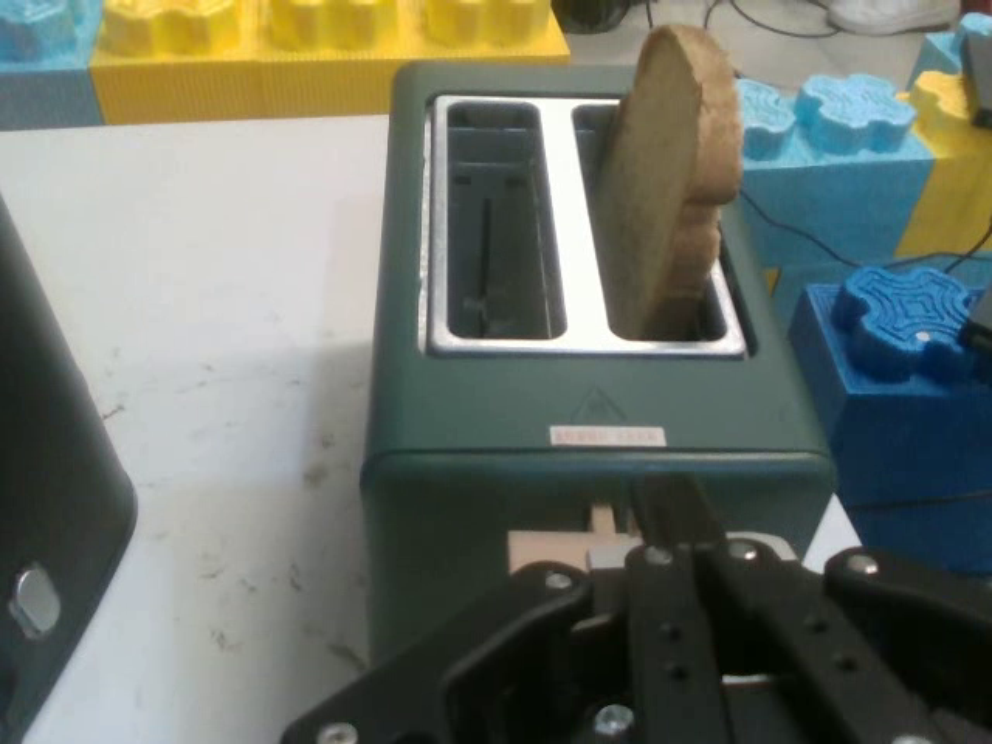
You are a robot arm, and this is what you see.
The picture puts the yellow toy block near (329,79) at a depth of 89.5 cm.
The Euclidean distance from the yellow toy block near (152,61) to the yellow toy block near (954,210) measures 92.6 cm.
